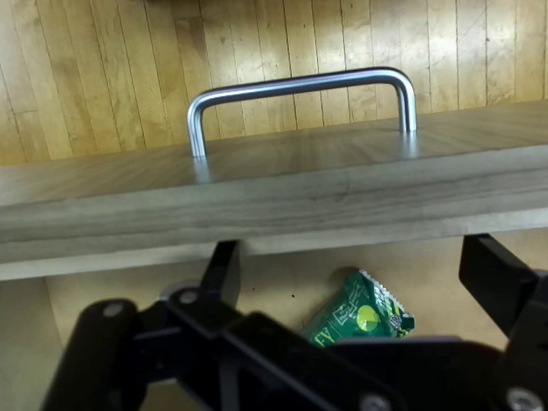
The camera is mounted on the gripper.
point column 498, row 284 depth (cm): 13.6
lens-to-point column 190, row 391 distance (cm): 11.6
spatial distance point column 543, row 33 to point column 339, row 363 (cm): 98.2
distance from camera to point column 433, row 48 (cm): 83.5
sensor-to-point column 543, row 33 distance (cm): 82.9
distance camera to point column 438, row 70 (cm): 84.8
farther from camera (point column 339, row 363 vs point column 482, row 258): point column 482, row 258
